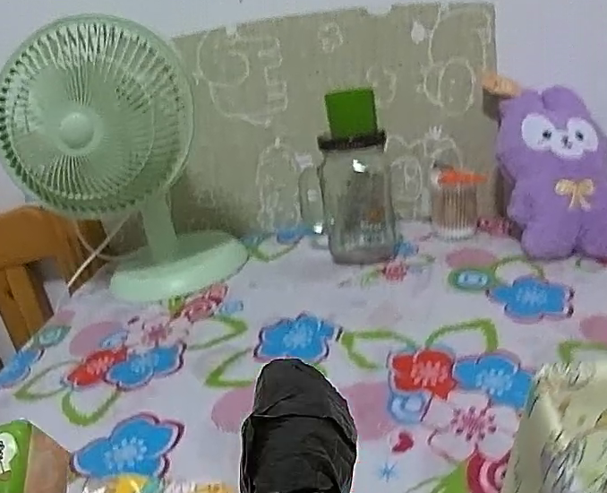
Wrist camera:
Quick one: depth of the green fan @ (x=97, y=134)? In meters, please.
~0.494 m

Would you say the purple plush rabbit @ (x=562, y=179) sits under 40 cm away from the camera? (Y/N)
N

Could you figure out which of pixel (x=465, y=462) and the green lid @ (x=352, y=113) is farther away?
The green lid @ (x=352, y=113)

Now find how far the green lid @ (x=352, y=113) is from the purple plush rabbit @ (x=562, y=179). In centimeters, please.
~23.3 cm

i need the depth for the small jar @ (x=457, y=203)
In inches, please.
~24.6 in

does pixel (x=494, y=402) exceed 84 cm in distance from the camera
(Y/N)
N

